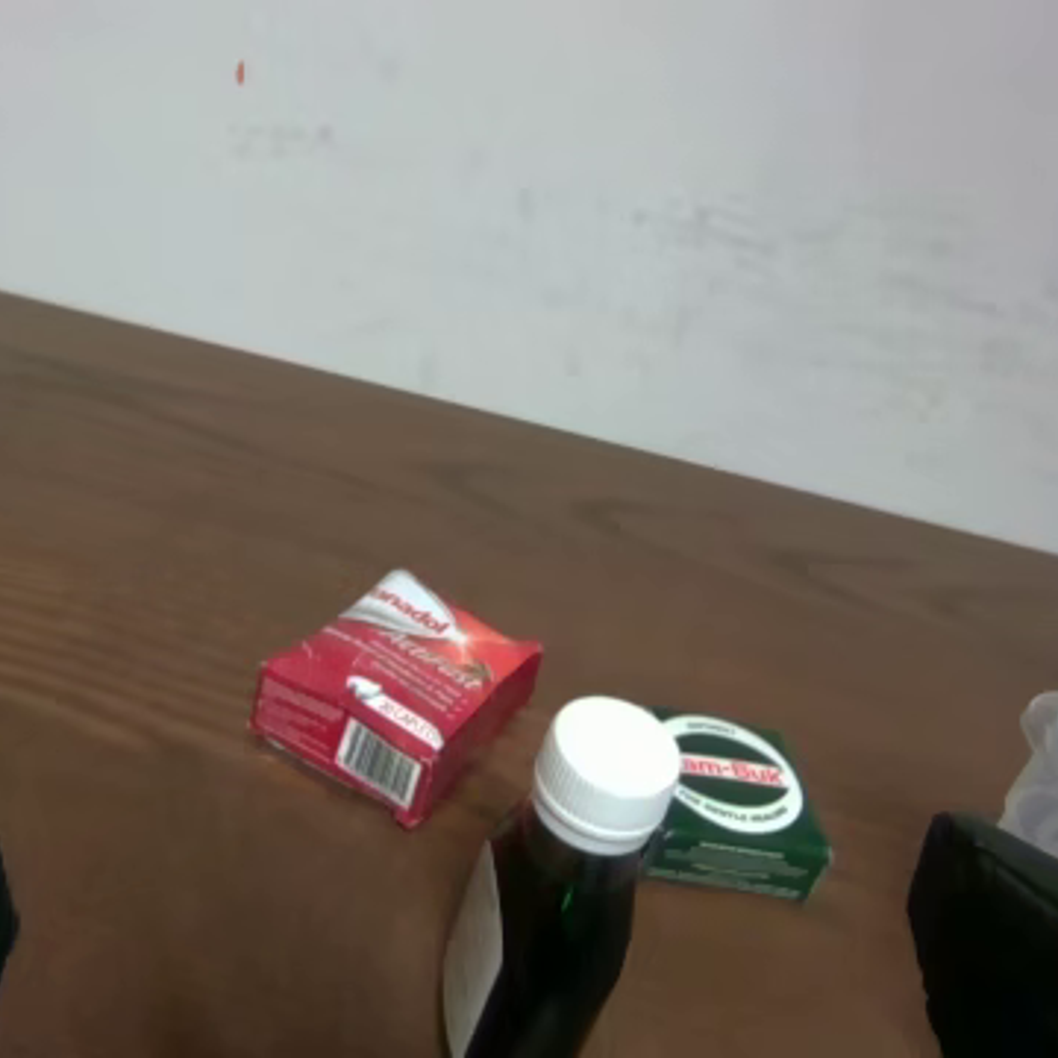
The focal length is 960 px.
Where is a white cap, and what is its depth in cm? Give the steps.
Location: (612, 753)
Endpoints: (571, 844), (638, 710)
Span in pixels = √((638 − 571)² + (844 − 710)²) = 150 px
True span ≈ 3.4 cm
Distance = focal length × true span / span in pixels = 960 × 3.4 / 150 = 21.8 cm
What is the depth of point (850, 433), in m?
0.595
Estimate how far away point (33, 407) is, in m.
0.507
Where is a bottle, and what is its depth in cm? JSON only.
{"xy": [545, 912], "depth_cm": 21.4}
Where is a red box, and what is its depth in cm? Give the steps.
Location: (389, 695)
Endpoints: (311, 636), (484, 742)
Span in pixels = √((484 − 311)² + (742 − 636)²) = 203 px
True span ≈ 7.1 cm
Distance = focal length × true span / span in pixels = 960 × 7.1 / 203 = 33.6 cm
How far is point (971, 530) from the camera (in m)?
0.616
